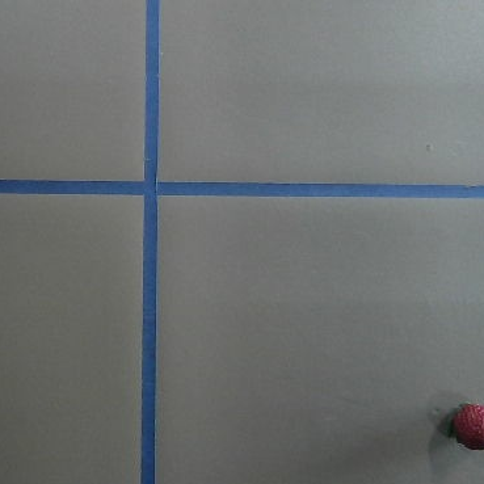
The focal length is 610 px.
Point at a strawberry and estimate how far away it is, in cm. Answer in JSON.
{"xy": [478, 428], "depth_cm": 40.9}
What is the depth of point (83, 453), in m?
0.43
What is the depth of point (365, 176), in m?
0.45
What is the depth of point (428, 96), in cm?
45.7
